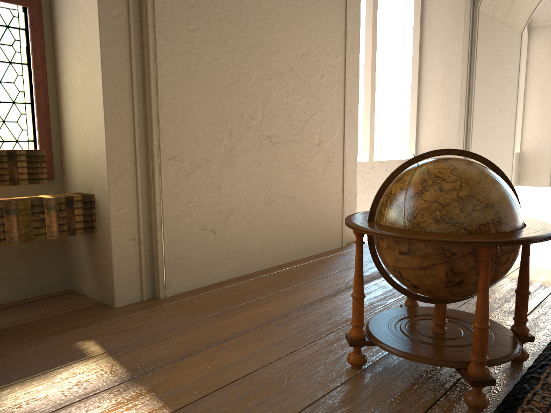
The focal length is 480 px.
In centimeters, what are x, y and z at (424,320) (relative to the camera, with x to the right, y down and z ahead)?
(106, 74, 339)

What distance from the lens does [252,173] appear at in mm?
5378

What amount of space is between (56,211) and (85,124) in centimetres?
84

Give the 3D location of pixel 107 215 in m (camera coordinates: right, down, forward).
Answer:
(-1.50, 0.00, 4.26)

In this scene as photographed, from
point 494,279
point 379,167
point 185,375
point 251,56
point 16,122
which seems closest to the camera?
point 494,279

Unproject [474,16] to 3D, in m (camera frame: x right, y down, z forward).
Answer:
(4.09, -4.09, 9.80)

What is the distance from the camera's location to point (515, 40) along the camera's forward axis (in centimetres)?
1171

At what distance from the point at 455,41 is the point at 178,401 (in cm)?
936

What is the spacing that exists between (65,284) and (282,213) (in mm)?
2530

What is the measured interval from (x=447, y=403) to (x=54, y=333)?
294 centimetres

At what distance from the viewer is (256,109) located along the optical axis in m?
5.33

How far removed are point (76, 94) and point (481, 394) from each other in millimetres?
4047

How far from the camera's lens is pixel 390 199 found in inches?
116

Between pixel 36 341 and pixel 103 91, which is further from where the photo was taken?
pixel 103 91

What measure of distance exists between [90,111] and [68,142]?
0.54 meters

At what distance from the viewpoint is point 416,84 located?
405 inches

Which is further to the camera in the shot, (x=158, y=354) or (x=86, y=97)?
(x=86, y=97)

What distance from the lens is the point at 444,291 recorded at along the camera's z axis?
9.33 feet

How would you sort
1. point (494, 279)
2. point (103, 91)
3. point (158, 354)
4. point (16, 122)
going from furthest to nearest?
1. point (16, 122)
2. point (103, 91)
3. point (158, 354)
4. point (494, 279)

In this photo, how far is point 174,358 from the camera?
3.32 meters

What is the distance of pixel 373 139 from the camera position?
9.13m

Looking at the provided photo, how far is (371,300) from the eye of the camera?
452cm

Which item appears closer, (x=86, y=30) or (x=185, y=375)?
(x=185, y=375)
